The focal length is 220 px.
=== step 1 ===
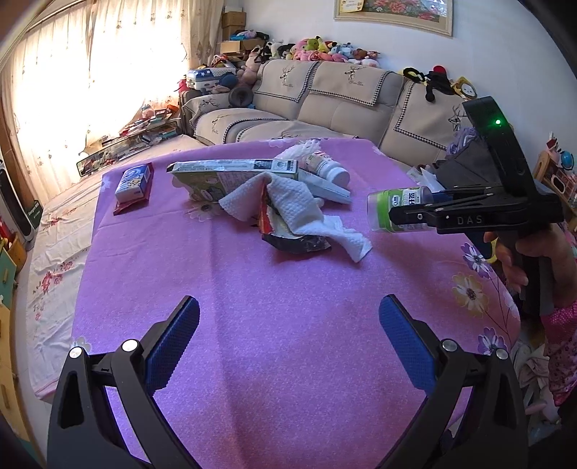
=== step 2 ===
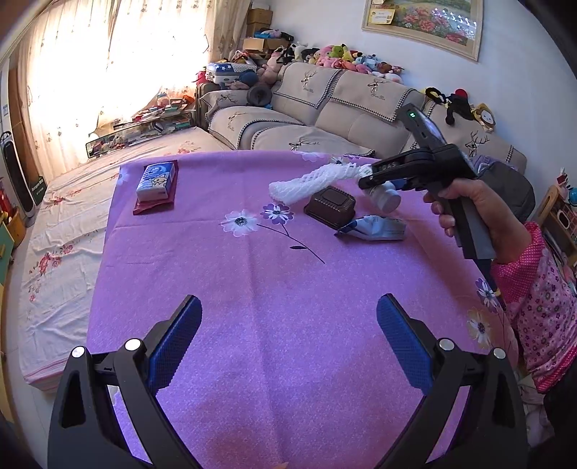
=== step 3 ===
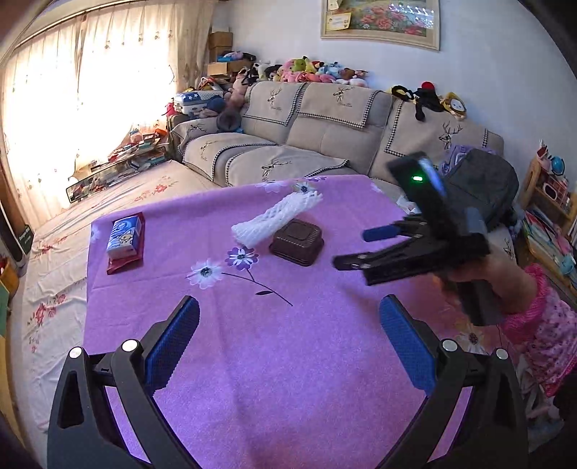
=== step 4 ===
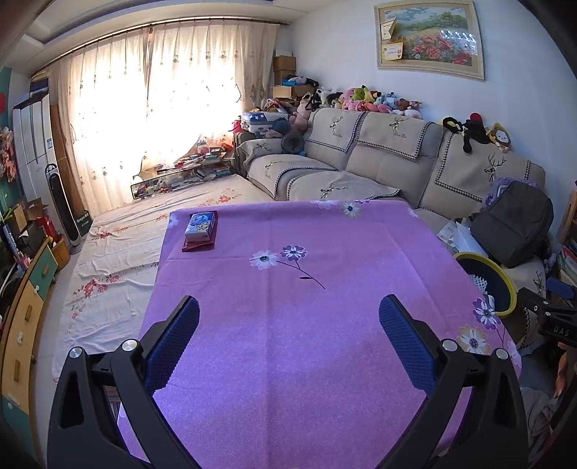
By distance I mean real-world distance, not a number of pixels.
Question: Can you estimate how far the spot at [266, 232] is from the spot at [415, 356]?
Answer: 41.1 cm

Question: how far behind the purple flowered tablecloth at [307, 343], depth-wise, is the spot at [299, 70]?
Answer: 203.5 cm

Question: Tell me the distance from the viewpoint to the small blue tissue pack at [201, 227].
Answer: 43.1 cm

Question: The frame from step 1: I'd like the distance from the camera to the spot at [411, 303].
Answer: 20.8 cm

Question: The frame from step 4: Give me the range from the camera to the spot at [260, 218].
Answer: 50.8 cm

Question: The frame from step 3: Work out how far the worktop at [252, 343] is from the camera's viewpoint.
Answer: 21.4 cm

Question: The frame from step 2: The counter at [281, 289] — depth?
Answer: 23.2 cm

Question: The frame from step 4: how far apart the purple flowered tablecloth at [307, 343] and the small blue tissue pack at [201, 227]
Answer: 30.6 cm

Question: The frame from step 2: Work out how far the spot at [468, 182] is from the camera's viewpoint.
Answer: 18.4 cm

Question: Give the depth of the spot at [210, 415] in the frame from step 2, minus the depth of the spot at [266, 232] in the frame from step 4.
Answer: -33.7 cm

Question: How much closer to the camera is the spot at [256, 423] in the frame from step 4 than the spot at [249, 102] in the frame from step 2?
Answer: 161.6 cm

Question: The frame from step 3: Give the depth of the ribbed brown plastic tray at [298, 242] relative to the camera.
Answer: 30.0 cm

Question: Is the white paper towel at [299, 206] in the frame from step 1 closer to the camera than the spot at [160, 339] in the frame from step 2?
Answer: no

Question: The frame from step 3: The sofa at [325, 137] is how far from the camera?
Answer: 140.8 cm

